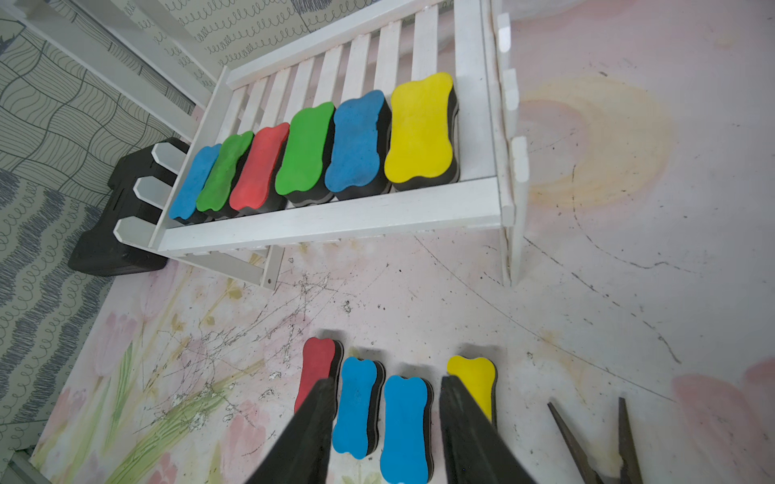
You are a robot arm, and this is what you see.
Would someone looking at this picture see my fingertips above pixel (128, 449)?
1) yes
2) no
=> 1) yes
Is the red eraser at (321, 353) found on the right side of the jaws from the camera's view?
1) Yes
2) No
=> 2) No
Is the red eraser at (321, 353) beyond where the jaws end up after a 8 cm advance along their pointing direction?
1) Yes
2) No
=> 1) Yes
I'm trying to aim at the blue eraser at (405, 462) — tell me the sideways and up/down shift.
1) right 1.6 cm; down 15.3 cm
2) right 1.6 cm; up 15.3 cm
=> 1) right 1.6 cm; down 15.3 cm
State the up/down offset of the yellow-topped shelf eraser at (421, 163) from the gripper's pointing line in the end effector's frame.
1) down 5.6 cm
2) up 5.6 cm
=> 2) up 5.6 cm
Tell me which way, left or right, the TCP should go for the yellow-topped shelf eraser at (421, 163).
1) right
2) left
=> 1) right
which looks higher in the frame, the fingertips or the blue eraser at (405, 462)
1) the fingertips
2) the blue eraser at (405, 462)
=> 1) the fingertips
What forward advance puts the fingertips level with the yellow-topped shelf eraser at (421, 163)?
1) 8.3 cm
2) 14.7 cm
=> 1) 8.3 cm
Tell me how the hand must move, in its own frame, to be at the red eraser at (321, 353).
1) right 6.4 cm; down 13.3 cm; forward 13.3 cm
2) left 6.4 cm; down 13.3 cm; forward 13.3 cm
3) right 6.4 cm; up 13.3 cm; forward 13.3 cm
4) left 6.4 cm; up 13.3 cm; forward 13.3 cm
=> 2) left 6.4 cm; down 13.3 cm; forward 13.3 cm
